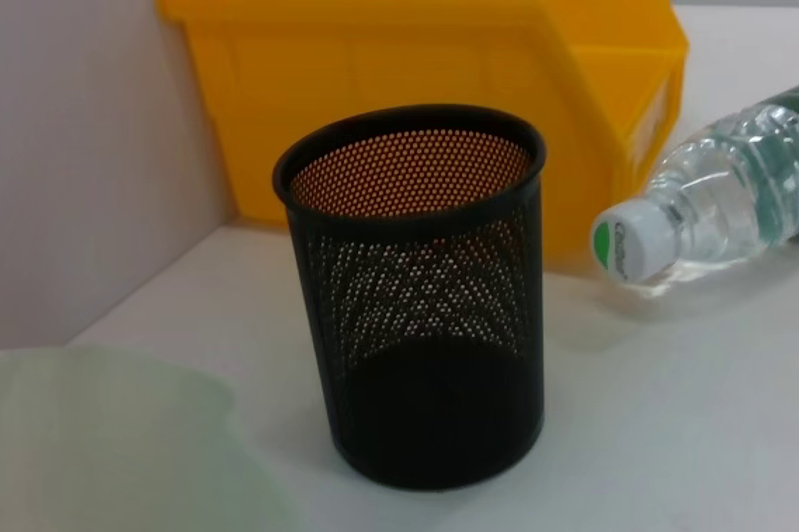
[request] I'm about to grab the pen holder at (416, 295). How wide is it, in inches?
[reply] 3.0 inches
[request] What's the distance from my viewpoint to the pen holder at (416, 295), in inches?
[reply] 9.8 inches
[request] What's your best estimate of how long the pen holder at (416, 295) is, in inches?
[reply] 5.1 inches
